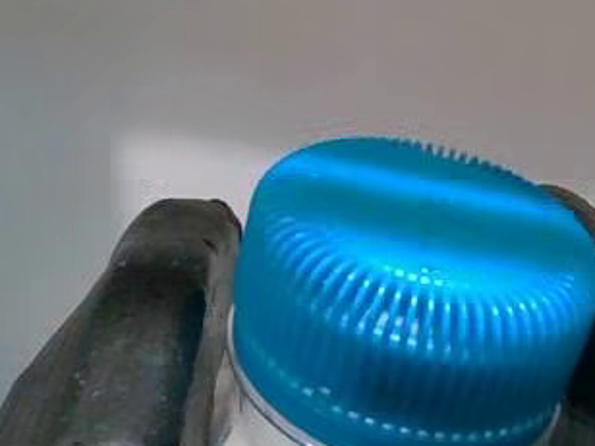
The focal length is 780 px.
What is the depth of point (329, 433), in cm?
6.1
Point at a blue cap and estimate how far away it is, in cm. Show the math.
Pixel: (418, 286)
Opposite edges: (238, 264), (581, 349)
Size in the image = sqrt((581 - 238)**2 + (349 - 264)**2) = 353 px
Actual size ~ 2.9 cm
Depth = focal length * actual size / size in the image = 780 * 2.9 / 353 = 6.4 cm
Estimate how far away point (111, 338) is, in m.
0.063
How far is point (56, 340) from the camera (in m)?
0.066
